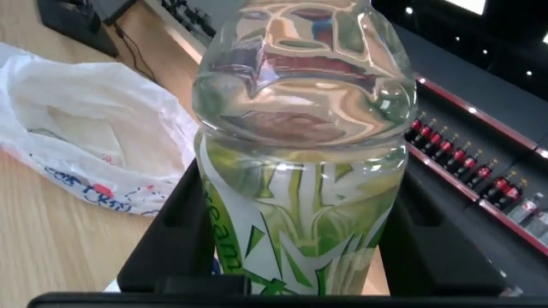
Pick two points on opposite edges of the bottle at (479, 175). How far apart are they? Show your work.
Physical span ≈ 21.5 cm
Endpoints: (468, 186), (496, 159)
Apparent span = √((496 − 468)² + (186 − 159)²) = 39 px
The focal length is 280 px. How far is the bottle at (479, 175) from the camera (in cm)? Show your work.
Distance = focal length × physical span ÷ apparent span = 280 × 21.5 ÷ 39 = 154.4 cm
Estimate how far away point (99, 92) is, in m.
0.43
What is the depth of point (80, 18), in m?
0.82
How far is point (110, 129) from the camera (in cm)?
43.2
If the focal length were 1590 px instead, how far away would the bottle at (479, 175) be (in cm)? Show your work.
Distance = focal length × physical span ÷ apparent span = 1590 × 21.5 ÷ 39 = 876.5 cm
